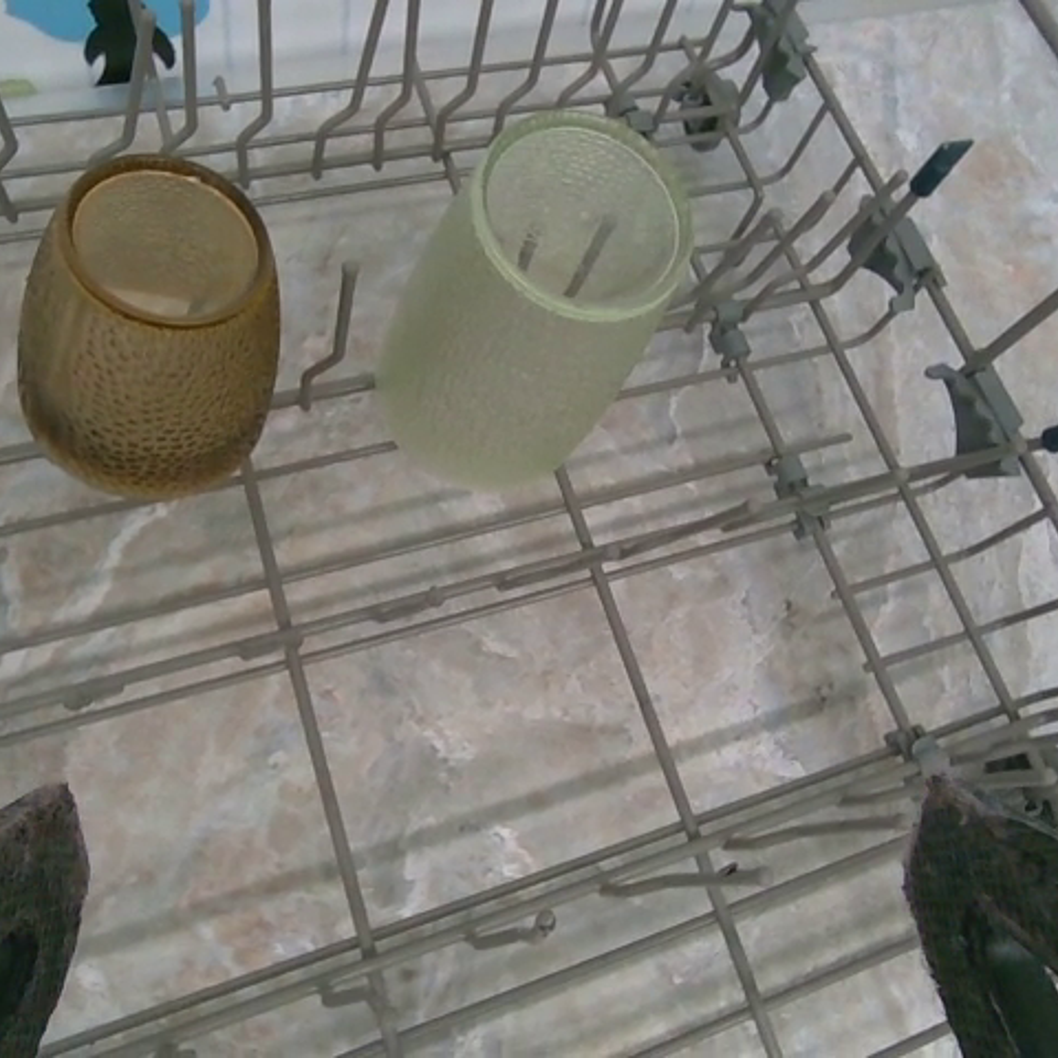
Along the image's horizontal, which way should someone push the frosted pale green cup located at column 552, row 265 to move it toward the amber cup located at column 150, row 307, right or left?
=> Left
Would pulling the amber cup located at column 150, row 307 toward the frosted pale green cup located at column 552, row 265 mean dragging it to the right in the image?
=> Yes
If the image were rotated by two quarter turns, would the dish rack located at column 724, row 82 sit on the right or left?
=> Left
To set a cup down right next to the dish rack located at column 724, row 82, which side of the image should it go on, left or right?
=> Right
